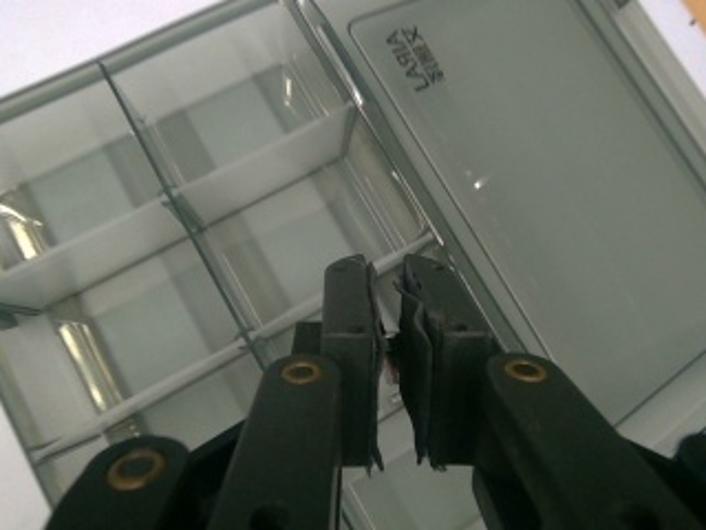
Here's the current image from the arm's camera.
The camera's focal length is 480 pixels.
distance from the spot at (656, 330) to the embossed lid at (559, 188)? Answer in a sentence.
The vector from the spot at (656, 330) to the embossed lid at (559, 188) has a length of 6.6 centimeters.
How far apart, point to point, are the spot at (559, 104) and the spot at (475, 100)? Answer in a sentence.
Taking depth into account, the spot at (559, 104) and the spot at (475, 100) are 3.7 centimeters apart.
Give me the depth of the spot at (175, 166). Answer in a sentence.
Relative to the camera, the spot at (175, 166) sits at a depth of 18.2 centimeters.
